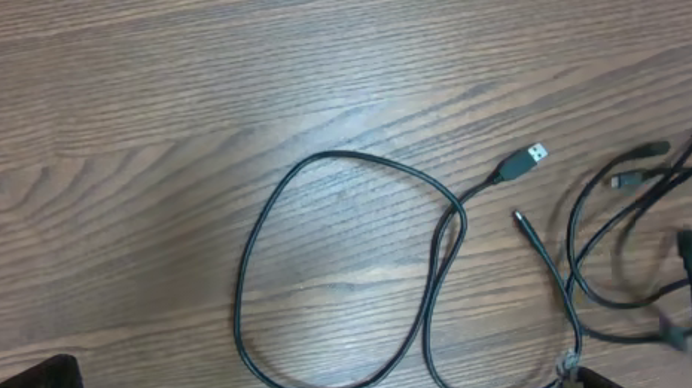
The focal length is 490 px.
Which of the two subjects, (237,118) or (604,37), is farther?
(604,37)

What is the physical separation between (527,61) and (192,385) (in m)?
0.354

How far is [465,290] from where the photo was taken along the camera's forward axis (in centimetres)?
37.5

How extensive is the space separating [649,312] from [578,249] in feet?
0.271

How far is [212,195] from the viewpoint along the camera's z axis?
350 mm

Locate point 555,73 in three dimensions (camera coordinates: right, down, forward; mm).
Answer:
(163, -93, 385)

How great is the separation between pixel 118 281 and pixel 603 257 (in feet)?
1.227

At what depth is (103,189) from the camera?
34.0 cm

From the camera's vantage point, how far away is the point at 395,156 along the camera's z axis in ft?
1.209

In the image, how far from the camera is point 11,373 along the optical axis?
330mm

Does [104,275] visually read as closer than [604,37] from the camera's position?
Yes

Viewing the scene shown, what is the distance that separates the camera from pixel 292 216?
0.358m

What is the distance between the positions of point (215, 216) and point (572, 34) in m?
0.308

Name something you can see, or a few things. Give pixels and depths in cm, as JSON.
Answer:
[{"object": "silver-tipped plug", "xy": [527, 158], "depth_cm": 36.9}]

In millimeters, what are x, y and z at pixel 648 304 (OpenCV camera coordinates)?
(244, 90, 395)

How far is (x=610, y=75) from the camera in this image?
0.391m

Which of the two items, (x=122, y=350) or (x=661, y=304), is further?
(x=661, y=304)

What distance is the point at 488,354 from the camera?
0.378 meters
